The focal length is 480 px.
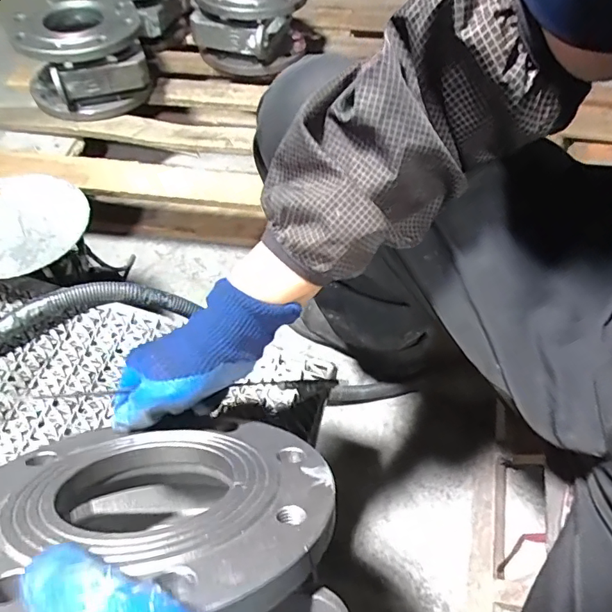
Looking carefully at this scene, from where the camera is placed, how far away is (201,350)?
0.321 metres

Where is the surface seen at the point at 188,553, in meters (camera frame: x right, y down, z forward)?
(-0.053, 0.112, 0.213)

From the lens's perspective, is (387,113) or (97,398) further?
(97,398)

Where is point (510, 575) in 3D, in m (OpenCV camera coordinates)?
(0.244, 0.323, 0.579)

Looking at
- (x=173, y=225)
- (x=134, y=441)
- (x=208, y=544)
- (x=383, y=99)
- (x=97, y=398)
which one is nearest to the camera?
(x=208, y=544)

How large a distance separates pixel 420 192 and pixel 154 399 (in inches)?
8.82

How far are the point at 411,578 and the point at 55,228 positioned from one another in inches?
23.01

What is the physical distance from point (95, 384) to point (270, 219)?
0.285 metres

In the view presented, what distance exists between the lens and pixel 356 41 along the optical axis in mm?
1107

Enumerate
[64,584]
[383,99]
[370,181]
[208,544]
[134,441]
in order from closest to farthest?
[64,584] → [208,544] → [383,99] → [370,181] → [134,441]

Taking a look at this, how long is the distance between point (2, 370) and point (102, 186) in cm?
35.2

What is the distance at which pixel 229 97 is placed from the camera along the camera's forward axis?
35.30 inches

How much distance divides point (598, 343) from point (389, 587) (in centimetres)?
39.3

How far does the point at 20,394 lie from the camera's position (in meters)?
0.464

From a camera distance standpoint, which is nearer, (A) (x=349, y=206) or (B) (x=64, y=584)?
(B) (x=64, y=584)

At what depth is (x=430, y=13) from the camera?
0.783ft

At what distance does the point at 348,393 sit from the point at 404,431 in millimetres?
94

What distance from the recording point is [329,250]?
29.6cm

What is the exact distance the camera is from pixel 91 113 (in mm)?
788

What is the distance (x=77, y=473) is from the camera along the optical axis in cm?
28.9

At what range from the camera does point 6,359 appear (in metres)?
0.483

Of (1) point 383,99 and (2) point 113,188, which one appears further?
(2) point 113,188

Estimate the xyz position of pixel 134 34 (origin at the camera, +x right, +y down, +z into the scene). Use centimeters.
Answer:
(-27.5, -43.4, 75.9)
